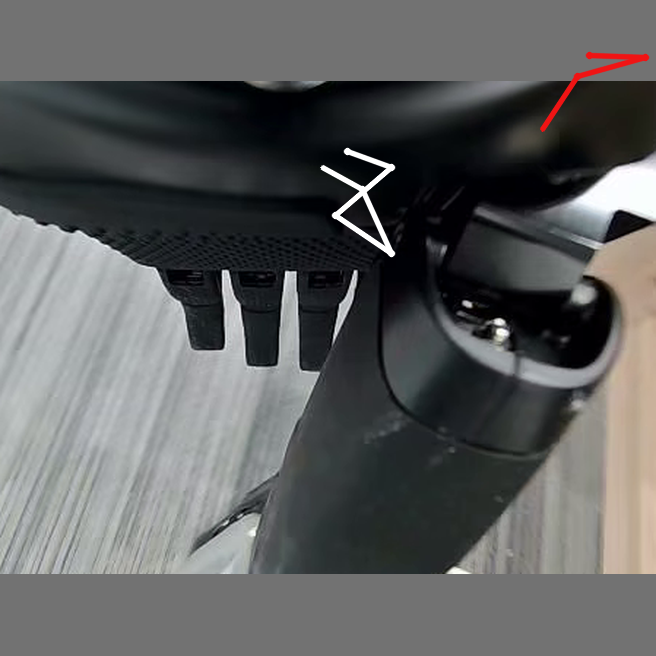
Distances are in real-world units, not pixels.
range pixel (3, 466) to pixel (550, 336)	62.6 cm.
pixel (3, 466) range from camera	50.1 cm.
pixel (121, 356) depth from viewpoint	56.5 cm.
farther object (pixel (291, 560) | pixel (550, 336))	Pixel (291, 560).
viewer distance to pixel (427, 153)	5.3 cm.
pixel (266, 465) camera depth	54.8 cm.
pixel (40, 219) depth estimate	6.1 cm.
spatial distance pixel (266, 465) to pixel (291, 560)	46.8 cm.
